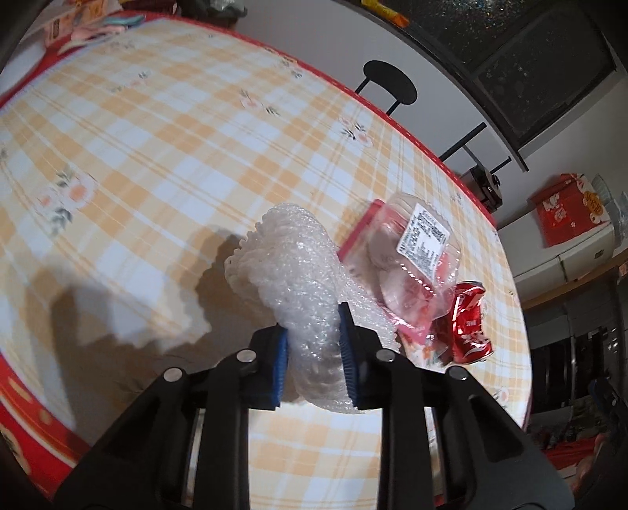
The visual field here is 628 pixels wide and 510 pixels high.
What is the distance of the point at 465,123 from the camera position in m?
1.043

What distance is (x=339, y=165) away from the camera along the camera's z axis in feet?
0.936

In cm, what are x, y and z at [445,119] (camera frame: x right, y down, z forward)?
(73.3, -74.0, 106.5)

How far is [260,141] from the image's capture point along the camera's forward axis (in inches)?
9.43

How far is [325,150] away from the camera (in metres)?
0.285

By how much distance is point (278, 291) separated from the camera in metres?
0.097

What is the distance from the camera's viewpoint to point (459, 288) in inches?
9.34

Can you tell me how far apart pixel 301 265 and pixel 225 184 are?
0.445 ft

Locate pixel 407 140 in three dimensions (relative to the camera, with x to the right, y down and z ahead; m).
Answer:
(0.192, -0.229, 0.438)

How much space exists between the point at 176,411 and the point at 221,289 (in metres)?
0.119

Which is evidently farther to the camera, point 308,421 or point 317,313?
point 308,421

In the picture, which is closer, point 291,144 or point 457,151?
point 291,144

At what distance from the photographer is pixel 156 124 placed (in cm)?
18.4

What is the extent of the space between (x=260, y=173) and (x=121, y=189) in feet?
0.433

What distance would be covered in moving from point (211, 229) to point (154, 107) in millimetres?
175

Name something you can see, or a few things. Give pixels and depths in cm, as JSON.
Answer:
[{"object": "checked vinyl tablecloth", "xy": [157, 157], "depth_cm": 17.3}]

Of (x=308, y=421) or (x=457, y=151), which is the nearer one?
(x=308, y=421)

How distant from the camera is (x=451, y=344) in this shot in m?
0.219
